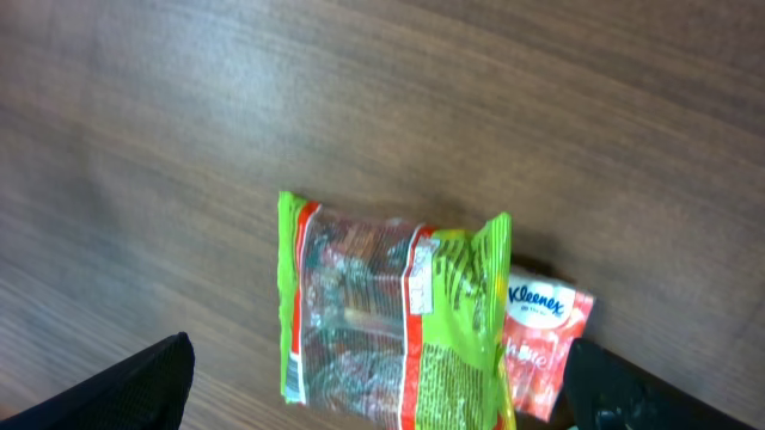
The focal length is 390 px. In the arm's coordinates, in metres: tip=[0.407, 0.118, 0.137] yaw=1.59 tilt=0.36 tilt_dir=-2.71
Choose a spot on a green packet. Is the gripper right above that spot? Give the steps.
Green packet: at (395, 282)
Where the gripper would land: (410, 263)
Offset right in the image ≈ -0.008 m
Offset up in the image ≈ -0.011 m
Image right, in the arm's axes = (cos(yaw), sin(yaw)) = (cos(1.59), sin(1.59)) = (-0.019, 1.000)
Image up, in the arm's axes = (-sin(yaw), cos(yaw)) = (-1.000, -0.019)
Move = offset right × image right + offset up × image up = -0.008 × (-0.019, 1.000) + (-0.011) × (-1.000, -0.019) = (0.011, -0.008) m
Target = tip + move = (0.407, 0.118) + (0.011, -0.008) = (0.418, 0.110) m
Length of the move = √(0.011² + (-0.008)²) = 0.014 m
Lined up (within 0.02 m)? 0.014 < 0.02, so yes
